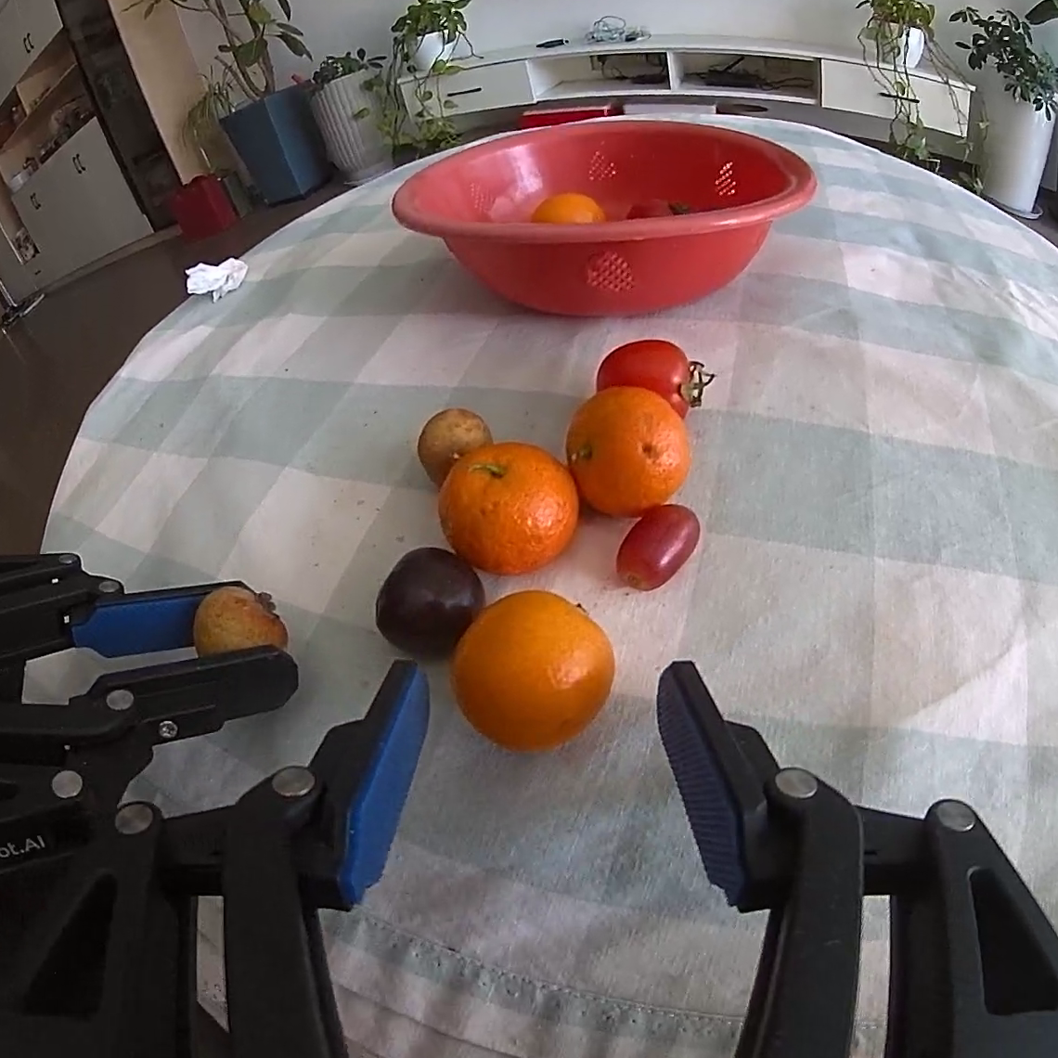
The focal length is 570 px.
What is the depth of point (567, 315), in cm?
24.1
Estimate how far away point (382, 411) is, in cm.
22.5
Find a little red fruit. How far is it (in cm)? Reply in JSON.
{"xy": [658, 544], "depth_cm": 14.8}
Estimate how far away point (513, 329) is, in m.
0.24
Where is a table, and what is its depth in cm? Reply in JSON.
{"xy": [954, 462], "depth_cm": 15.9}
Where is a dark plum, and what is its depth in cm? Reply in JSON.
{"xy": [431, 600], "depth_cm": 14.4}
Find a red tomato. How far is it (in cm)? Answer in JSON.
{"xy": [645, 373], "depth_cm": 17.3}
